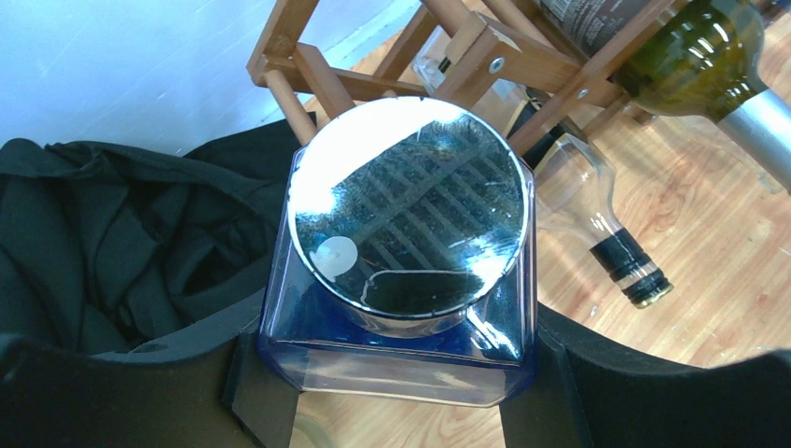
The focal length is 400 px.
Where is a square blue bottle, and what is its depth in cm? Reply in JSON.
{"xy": [399, 312], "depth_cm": 7.3}
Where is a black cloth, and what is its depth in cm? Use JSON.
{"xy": [138, 228], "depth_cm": 29.1}
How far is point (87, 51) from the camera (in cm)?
27.9
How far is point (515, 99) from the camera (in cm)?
28.5
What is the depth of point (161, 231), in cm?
30.9
